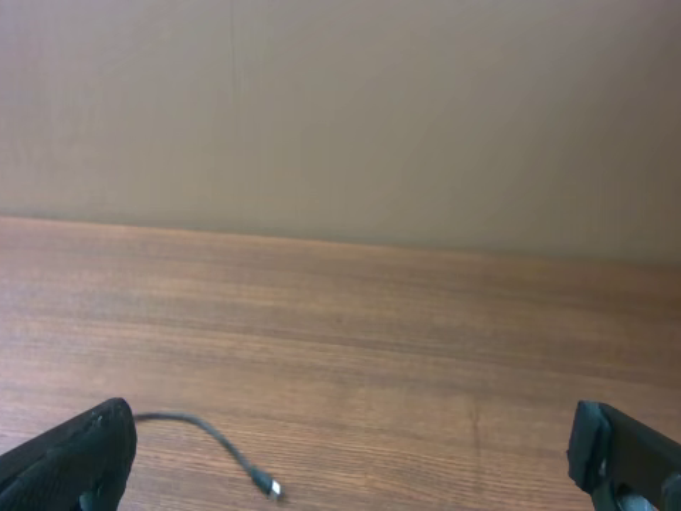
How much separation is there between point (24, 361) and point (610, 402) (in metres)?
0.49

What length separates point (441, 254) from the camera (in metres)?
0.60

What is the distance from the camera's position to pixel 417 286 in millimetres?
525

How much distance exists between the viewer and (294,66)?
0.56 meters

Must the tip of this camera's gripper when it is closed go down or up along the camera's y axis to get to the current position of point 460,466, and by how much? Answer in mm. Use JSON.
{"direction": "down", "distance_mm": 107}

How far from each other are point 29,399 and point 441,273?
1.379 ft

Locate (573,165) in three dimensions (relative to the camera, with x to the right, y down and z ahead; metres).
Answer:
(0.295, -0.114, 0.567)

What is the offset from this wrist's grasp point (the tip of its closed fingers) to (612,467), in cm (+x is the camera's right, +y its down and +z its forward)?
(4.6, 0.4, -1.3)

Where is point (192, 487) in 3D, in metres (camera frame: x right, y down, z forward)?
(-0.092, 0.145, 0.290)

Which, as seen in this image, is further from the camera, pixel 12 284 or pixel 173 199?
pixel 173 199

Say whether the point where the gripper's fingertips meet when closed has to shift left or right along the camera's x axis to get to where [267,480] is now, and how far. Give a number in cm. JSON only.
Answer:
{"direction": "left", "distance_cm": 5.0}

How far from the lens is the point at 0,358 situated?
0.40m

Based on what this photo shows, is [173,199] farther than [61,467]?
Yes

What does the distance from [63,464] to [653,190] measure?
67.3 centimetres

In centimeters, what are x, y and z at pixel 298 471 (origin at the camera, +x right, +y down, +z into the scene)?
(-2.7, 14.1, 30.1)

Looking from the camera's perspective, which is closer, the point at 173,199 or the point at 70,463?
the point at 70,463

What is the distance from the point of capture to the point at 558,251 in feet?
2.02

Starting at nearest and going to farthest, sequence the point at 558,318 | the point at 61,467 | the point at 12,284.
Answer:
the point at 61,467 → the point at 558,318 → the point at 12,284

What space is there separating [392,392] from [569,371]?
16.1 centimetres

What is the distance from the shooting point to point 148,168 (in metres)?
0.64

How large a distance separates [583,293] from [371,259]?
0.837ft

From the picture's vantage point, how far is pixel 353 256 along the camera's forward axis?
0.60 metres

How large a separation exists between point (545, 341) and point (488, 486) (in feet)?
0.62

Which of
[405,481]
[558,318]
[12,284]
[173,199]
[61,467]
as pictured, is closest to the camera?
[61,467]

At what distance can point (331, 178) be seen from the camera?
24.24 inches

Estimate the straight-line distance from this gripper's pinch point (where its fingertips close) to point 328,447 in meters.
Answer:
0.24

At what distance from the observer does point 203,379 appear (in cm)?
37.9
